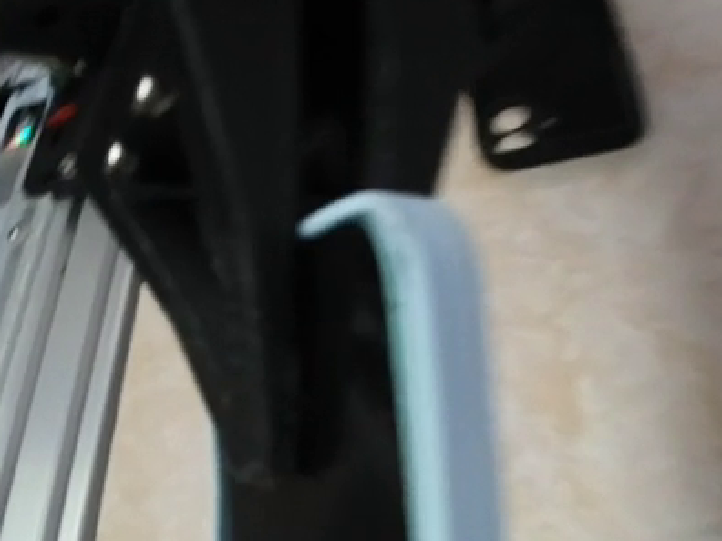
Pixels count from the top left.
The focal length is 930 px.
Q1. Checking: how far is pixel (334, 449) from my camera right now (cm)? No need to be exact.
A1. 13

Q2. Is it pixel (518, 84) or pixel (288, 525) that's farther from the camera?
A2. pixel (518, 84)

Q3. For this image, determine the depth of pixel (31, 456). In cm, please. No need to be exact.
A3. 38

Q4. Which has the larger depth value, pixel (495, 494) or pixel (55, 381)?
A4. pixel (55, 381)

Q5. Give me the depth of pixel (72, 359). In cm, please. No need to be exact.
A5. 41

